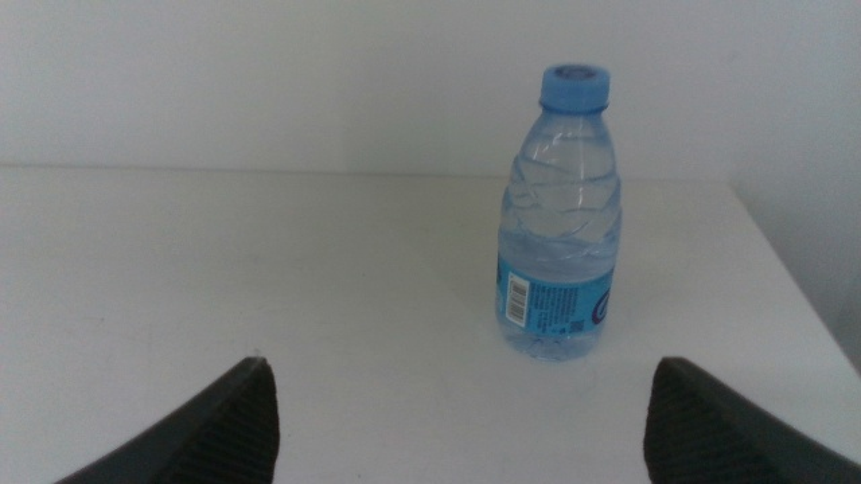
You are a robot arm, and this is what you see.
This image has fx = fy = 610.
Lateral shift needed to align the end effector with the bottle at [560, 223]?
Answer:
0.057 meters right
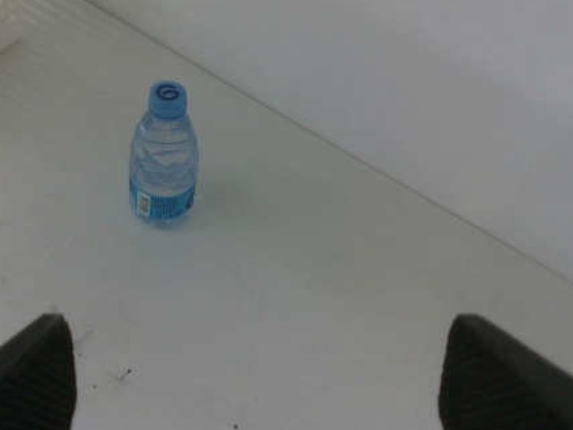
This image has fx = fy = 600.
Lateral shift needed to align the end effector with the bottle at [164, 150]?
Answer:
0.062 meters left
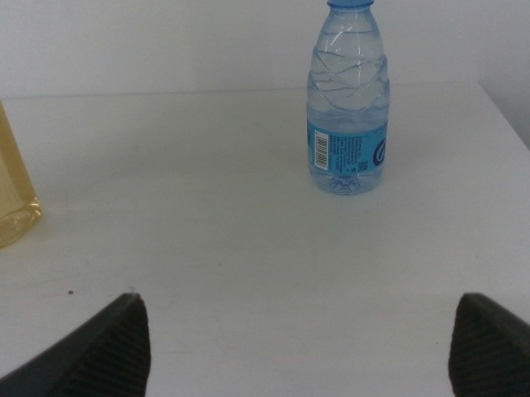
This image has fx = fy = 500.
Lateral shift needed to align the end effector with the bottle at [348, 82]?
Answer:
0.046 meters right
